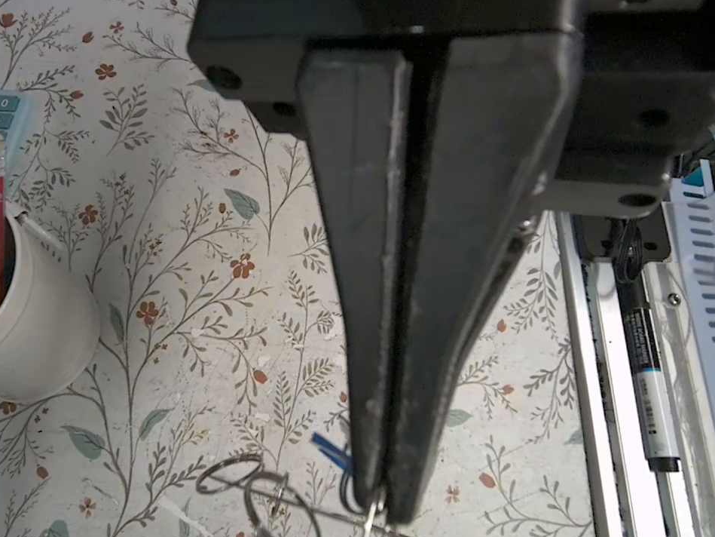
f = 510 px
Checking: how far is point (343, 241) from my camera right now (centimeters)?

9.2 centimeters.

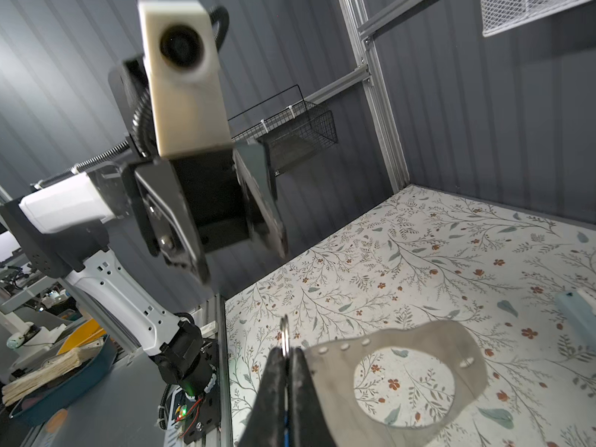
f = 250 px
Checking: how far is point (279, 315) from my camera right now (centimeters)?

61.8 centimeters.

